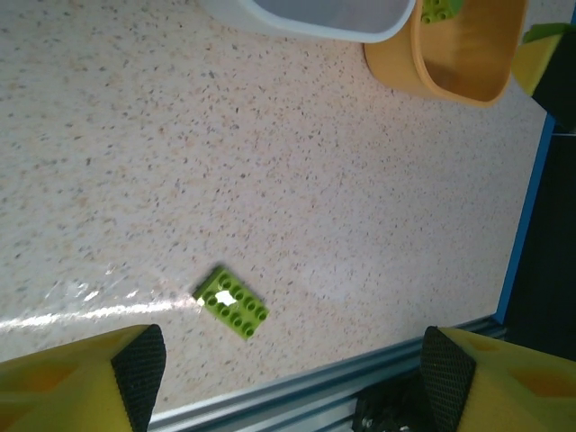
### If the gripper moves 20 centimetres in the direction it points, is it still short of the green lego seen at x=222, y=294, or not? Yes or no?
no

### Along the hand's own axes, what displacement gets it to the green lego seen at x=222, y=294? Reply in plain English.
It's 5.4 centimetres to the left, 10.3 centimetres down and 14.3 centimetres forward.

